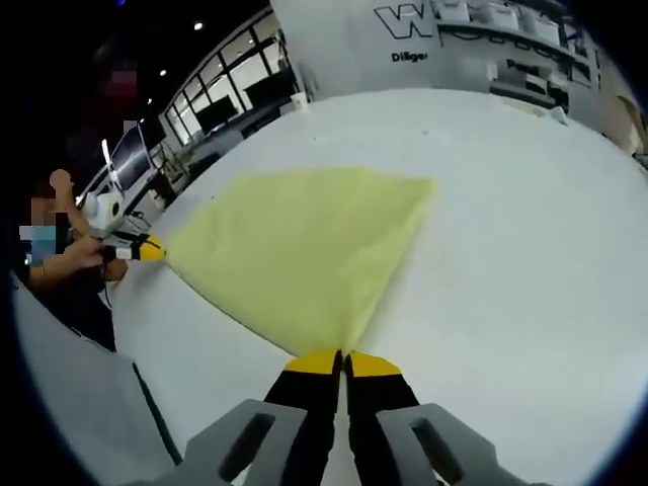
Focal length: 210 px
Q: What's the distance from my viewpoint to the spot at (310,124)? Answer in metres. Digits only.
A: 0.569
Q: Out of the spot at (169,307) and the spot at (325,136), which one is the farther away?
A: spot at (325,136)
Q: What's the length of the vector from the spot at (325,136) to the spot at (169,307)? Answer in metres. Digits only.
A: 0.451
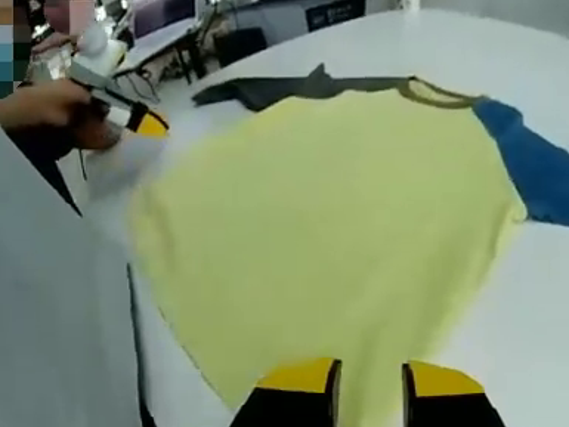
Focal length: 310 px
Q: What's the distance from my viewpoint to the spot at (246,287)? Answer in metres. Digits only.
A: 0.243
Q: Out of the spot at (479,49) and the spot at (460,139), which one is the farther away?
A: spot at (479,49)
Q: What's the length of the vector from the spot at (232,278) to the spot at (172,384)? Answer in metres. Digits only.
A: 0.101
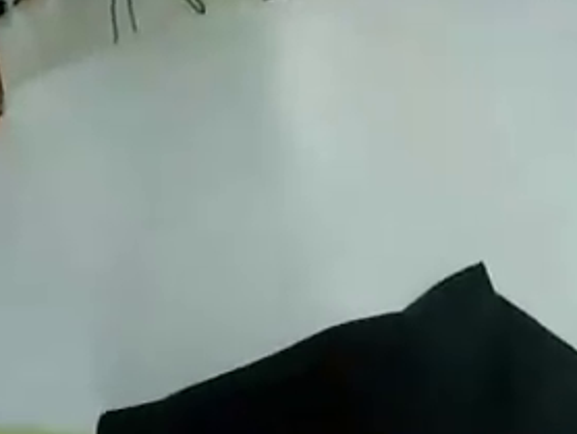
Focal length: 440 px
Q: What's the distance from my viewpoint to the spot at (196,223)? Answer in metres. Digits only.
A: 0.203
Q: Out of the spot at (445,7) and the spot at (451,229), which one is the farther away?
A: spot at (445,7)
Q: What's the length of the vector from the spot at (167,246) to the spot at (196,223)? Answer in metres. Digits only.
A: 0.017
